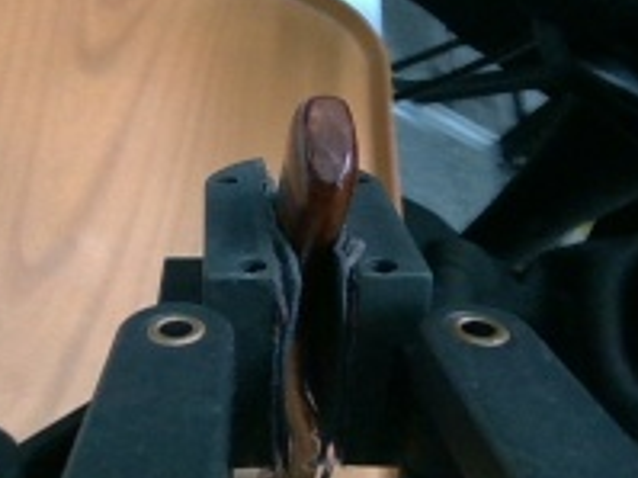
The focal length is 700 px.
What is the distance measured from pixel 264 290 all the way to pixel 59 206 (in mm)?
171

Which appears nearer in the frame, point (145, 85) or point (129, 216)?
point (129, 216)

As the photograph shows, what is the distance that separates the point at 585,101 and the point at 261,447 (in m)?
0.407

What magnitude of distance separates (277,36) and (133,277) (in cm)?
16.2

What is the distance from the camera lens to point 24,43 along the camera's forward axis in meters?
0.249

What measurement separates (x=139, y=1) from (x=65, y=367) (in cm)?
17.2

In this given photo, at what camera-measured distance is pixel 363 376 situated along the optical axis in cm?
7.8

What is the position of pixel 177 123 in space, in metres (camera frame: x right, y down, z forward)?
(-0.057, -0.047, 0.275)

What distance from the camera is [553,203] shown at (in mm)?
534

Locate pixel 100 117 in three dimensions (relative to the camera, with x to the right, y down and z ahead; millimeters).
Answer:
(-83, -46, 253)

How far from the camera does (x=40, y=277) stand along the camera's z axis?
0.210 meters

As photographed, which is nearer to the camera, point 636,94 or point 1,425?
point 1,425

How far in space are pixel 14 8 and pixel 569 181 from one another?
0.396 meters

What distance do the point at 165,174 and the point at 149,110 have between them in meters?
0.030

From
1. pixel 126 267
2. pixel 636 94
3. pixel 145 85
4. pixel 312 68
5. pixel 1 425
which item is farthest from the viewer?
pixel 636 94

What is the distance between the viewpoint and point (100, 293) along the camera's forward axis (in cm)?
22.0

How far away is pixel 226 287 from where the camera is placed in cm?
7.6

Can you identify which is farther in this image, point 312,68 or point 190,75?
point 312,68

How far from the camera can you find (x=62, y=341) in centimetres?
20.5

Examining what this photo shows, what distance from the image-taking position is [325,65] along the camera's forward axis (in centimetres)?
34.9

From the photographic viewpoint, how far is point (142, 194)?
24.8cm

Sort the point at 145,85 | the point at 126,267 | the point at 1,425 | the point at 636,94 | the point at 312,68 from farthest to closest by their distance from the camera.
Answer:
1. the point at 636,94
2. the point at 312,68
3. the point at 145,85
4. the point at 126,267
5. the point at 1,425

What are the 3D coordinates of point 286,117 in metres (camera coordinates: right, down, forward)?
(-0.015, -0.055, 0.313)
